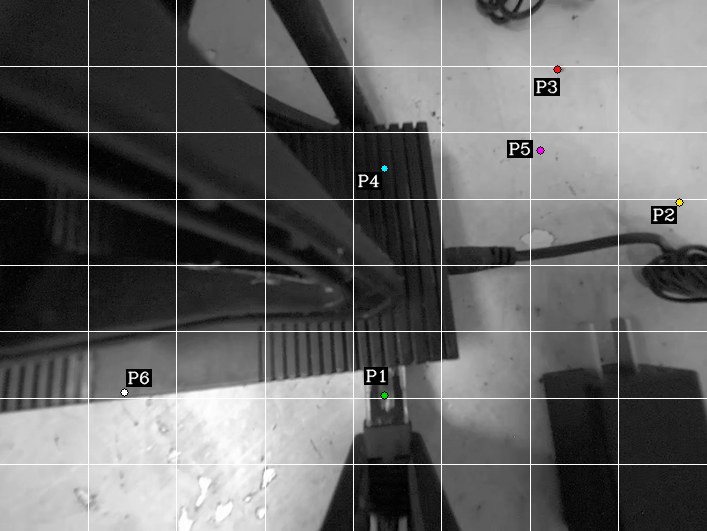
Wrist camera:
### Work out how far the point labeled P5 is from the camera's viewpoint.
11.7 centimetres

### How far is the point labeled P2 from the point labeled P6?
20.2 centimetres

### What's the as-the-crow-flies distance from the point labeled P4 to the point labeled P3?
10.2 centimetres

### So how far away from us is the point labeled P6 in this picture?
7.9 centimetres

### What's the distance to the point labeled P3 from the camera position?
12.4 centimetres

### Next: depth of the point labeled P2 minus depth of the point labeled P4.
2.3 centimetres

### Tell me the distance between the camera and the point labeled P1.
8.1 centimetres

